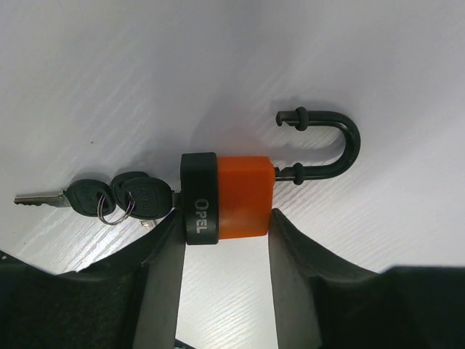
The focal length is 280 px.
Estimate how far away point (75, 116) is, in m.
0.130
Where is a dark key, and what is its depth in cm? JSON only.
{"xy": [152, 195], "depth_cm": 12.9}
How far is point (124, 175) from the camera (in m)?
0.139
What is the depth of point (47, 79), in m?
0.122
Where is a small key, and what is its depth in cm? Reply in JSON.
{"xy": [83, 195], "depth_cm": 14.2}
